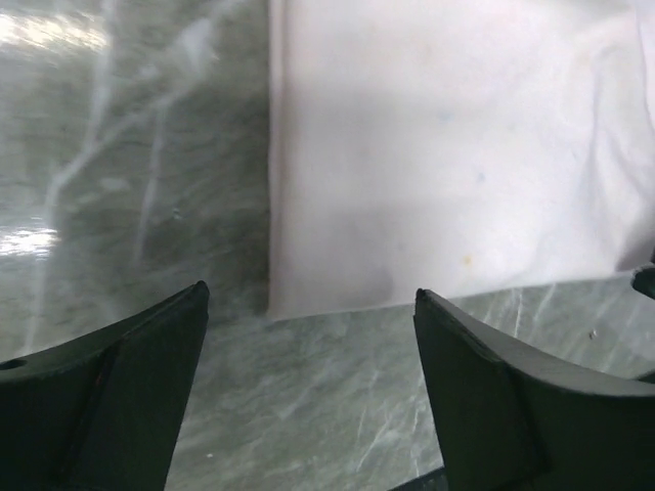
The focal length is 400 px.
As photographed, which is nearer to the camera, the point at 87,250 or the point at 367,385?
the point at 87,250

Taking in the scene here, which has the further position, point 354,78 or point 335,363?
point 335,363

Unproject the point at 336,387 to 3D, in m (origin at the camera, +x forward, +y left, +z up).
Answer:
(0.216, -0.006, -0.075)

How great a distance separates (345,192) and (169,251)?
3.06 inches

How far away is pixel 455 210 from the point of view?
20.2 centimetres

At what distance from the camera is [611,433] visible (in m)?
0.05

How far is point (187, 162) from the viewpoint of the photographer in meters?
0.15

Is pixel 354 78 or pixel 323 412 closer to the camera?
pixel 354 78

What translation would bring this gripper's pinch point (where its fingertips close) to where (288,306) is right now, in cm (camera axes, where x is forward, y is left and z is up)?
(3.5, 1.2, -0.9)

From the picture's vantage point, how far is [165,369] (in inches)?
4.34

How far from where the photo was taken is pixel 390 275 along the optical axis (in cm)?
19.7

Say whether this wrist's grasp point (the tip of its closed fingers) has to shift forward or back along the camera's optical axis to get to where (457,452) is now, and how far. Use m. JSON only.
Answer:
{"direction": "back", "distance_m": 0.051}

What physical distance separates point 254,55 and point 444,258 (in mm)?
129

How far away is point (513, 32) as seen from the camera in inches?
7.34

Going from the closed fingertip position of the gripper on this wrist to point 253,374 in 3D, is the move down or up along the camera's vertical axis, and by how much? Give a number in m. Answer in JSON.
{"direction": "down", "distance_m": 0.043}

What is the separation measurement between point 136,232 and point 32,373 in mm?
87

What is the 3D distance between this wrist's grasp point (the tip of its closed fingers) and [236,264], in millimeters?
39

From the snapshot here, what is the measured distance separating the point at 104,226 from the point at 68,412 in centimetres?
8.8

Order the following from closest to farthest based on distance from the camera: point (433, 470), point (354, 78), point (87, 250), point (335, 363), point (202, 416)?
point (87, 250) → point (354, 78) → point (202, 416) → point (335, 363) → point (433, 470)

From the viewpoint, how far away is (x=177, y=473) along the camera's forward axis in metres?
0.19

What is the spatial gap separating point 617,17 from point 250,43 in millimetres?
192

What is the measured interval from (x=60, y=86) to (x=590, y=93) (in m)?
0.24

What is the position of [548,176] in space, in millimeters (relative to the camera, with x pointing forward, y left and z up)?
(211, -118, 38)

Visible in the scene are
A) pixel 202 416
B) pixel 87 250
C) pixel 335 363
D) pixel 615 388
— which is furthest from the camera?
pixel 335 363

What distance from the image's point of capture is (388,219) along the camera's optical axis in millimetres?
191

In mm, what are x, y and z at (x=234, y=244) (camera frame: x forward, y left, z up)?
(166, 38, 1)

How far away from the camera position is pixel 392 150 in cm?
18.2
